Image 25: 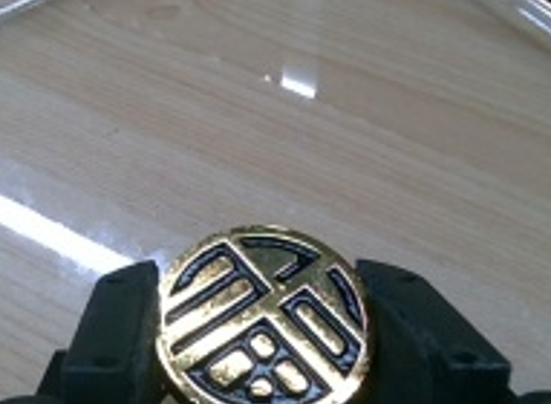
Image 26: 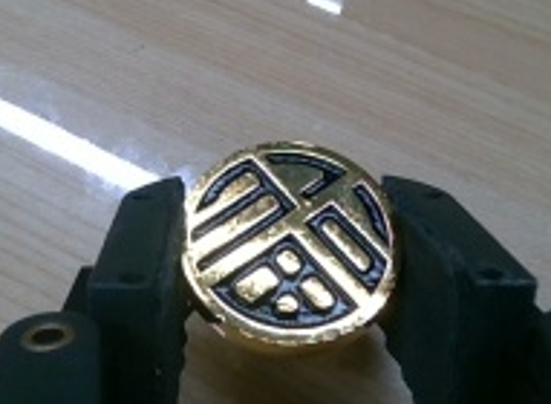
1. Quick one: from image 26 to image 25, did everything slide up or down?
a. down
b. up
a
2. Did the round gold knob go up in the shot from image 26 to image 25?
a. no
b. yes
a
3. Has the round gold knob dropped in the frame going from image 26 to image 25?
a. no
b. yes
b
